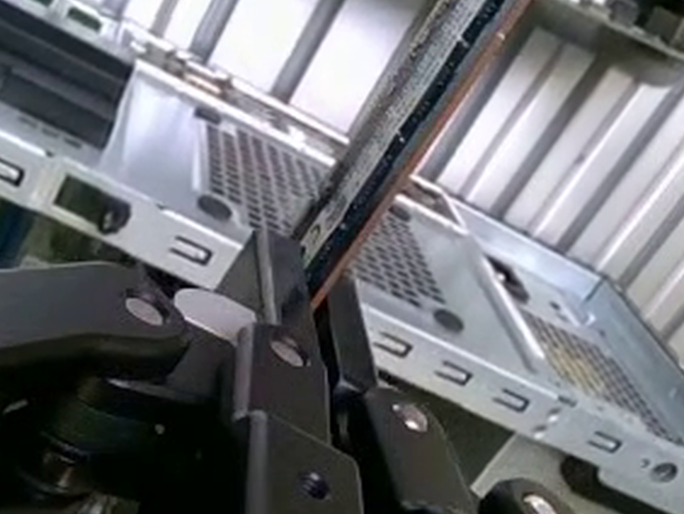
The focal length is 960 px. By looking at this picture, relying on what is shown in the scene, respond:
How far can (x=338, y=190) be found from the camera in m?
0.148

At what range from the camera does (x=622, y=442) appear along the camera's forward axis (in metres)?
0.310

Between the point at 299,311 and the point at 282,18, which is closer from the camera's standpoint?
the point at 299,311

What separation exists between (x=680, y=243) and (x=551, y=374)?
0.197 m

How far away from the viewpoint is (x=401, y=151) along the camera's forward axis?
13.9cm

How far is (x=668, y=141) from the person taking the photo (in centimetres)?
45.3

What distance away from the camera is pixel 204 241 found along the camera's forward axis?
25.6 cm

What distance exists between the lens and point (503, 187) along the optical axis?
1.479 ft

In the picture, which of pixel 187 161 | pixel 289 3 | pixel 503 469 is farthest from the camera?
pixel 289 3

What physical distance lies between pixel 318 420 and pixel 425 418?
0.079 feet

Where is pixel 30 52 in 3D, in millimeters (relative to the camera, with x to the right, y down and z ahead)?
(-84, -55, 256)

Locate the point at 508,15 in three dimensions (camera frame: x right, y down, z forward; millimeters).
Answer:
(22, -32, 132)

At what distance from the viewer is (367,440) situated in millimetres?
117

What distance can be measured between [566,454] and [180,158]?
161 millimetres

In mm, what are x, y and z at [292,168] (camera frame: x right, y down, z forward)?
(-18, -31, 341)

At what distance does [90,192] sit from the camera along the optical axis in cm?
24.7

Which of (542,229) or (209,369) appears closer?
(209,369)

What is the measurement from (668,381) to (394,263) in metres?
0.148

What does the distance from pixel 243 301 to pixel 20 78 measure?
143 mm

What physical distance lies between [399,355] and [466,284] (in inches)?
2.66

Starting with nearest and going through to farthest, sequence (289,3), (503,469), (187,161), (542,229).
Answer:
(187,161) → (503,469) → (289,3) → (542,229)

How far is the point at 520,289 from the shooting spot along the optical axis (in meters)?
0.420

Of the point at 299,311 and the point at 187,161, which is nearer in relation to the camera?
the point at 299,311
